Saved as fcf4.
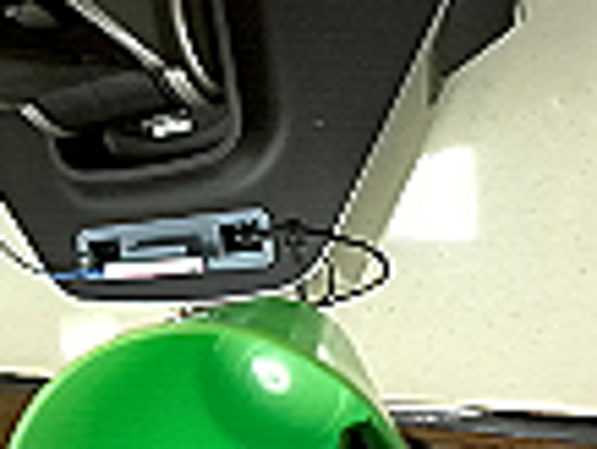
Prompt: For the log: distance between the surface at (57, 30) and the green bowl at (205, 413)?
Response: 256 mm

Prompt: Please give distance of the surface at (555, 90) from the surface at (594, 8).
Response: 105 mm

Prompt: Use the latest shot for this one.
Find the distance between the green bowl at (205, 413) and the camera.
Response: 193 mm

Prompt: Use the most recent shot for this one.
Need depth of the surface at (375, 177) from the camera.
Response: 433 mm

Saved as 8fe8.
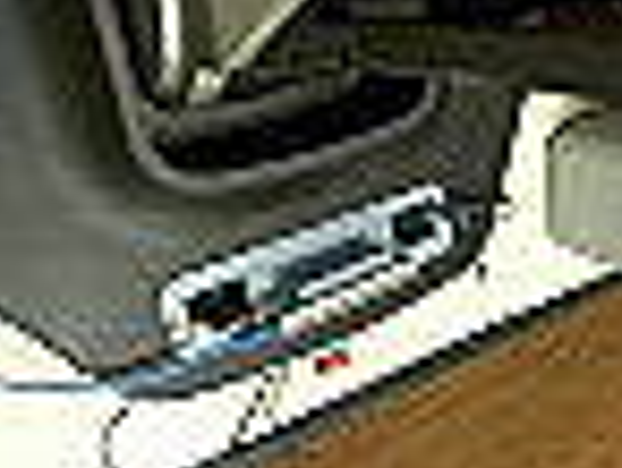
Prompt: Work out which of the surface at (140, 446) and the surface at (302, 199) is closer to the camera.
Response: The surface at (302, 199)

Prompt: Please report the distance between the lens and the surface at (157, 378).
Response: 474 mm

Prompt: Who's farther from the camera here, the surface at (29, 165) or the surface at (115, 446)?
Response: The surface at (115, 446)

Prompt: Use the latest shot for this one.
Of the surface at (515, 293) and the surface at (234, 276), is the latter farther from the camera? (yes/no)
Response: No

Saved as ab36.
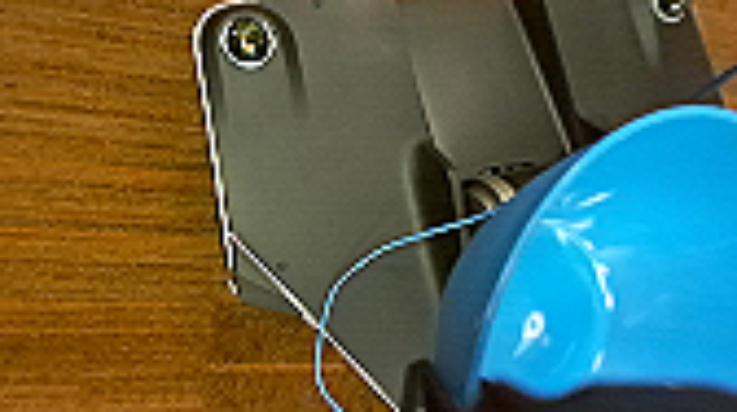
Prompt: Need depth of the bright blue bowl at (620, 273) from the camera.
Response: 180 mm

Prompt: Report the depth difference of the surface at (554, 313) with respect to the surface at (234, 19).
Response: -231 mm

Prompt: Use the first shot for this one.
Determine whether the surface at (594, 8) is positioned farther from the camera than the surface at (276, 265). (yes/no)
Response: Yes

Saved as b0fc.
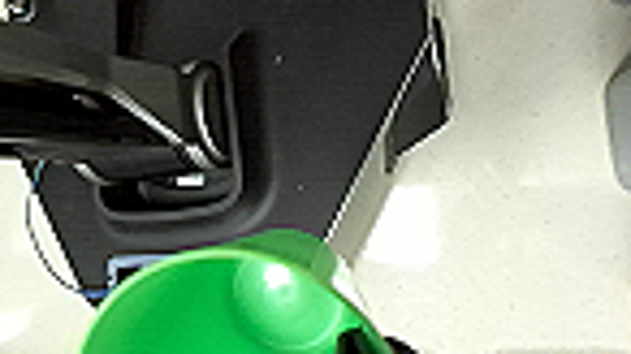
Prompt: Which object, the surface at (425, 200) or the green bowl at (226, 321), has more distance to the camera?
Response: The surface at (425, 200)

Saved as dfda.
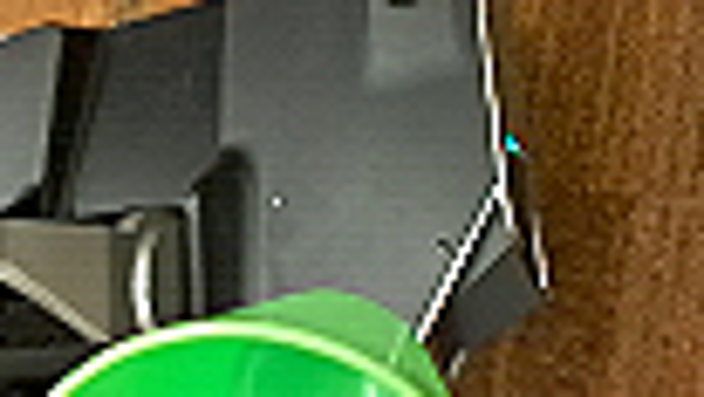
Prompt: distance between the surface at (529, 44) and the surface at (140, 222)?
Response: 492 mm

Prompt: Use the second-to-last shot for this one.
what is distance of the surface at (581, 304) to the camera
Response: 653 mm

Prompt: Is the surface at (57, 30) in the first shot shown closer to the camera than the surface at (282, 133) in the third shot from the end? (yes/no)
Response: Yes

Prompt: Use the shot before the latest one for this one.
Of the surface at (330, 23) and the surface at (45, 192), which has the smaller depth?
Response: The surface at (330, 23)

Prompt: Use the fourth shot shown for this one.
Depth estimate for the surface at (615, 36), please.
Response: 635 mm

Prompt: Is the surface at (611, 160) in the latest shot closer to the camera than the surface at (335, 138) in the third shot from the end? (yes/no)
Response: No

